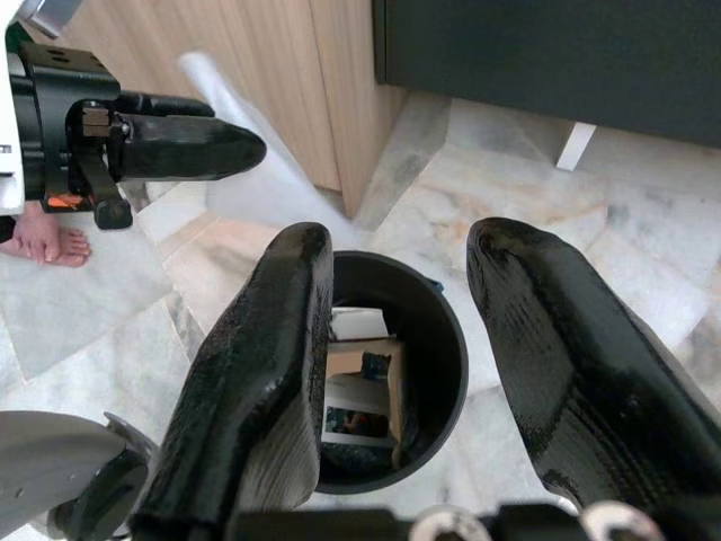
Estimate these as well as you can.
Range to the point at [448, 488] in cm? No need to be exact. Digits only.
66

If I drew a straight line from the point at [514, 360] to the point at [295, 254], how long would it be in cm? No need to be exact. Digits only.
4

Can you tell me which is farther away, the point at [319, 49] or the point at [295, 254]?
point at [319, 49]

